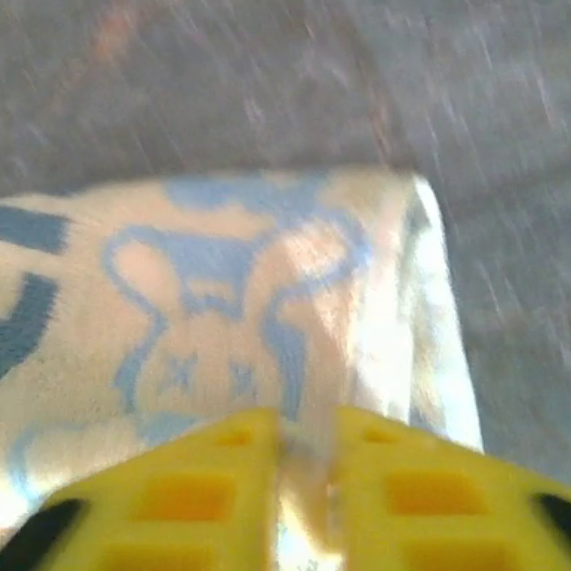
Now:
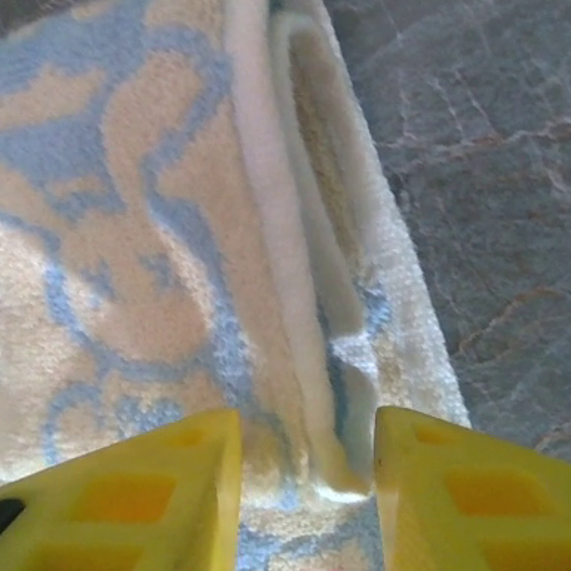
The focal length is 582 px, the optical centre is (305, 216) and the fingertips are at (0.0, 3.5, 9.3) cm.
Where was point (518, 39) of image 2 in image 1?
[544, 244]
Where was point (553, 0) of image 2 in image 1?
out of view
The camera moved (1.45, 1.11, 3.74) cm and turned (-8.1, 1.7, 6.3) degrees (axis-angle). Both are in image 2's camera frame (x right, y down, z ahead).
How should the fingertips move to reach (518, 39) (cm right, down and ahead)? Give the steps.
Match in image 1: (544, 244)
Lens distortion: small
Corrected for the turn = (544, 244) rotated by (8.1, -1.7, -6.3) degrees = (523, 136)
Shift in y = 136 − 39 = 97 px
Pixels from centre = 136 − 216 = -80 px
Depth = (focal length × move down − pixels from centre × move ahead) / shift = (582 × 1.11 − (-80) × 3.74) / 97 = (646.02 − (-299.2)) / 97 = 945.22 / 97 = 9.7 cm
Right of the camera = (x − centre x) × depth / focal length = (518 − 305) × 9.7 / 582 = 3.5 cm
Down from the camera = (y − centre y) × depth / focal length = (39 − 216) × 9.7 / 582 = -2.9 cm
From the fingertips = (right, down, depth) − fingertips = (3.5, -2.9, 9.7) − (0.0, 3.5, 9.3) = (3.5, -6.4, 0.4) cm
If I closed now, would that point be between the fingertips? no
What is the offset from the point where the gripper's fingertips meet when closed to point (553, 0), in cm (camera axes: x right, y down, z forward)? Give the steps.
Match in image 1: out of view, so can't triangulate
Estimated depth ≈ 9.1 cm
Right of the camera = (x − centre x) × depth / focal length = (553 − 305) × 9.1 / 582 = 3.9 cm
Down from the camera = (y − centre y) × depth / focal length = (0 − 216) × 9.1 / 582 = -3.4 cm
From the fingertips = (right, down, depth) − fingertips = (3.9, -3.4, 9.1) − (0.0, 3.5, 9.3) = (3.9, -6.9, -0.2) cm
If I closed now, would that point be between the fingertips? no
